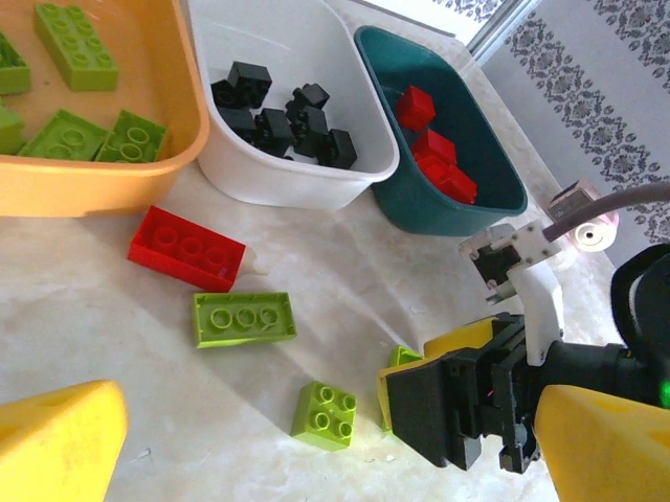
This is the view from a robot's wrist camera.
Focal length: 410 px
Query: To crop the narrow lime brick seen at (x=68, y=36) out of the photo while keeping the lime green brick seen at (x=228, y=319), which edge should you trim from: top or bottom?
(A) bottom
(B) top
Result: (B)
Query: Drawing a vertical line through the lime green brick seen at (x=228, y=319), how many of the narrow lime brick seen at (x=68, y=36) and the lime green brick seen at (x=228, y=319) lie strictly to its left in the picture: one or none?
(A) none
(B) one
Result: (B)
Query: Tearing strips off a print of this image starting at its bottom, which of the lime green brick seen at (x=228, y=319) or the narrow lime brick seen at (x=68, y=36) is torn away first?
(A) the narrow lime brick
(B) the lime green brick
Result: (B)
Query: Which way, left or right in the camera's view, would the narrow lime brick seen at (x=68, y=36) move if kicked on the side turned away from the lime green brick seen at (x=228, y=319)?
(A) right
(B) left
Result: (A)
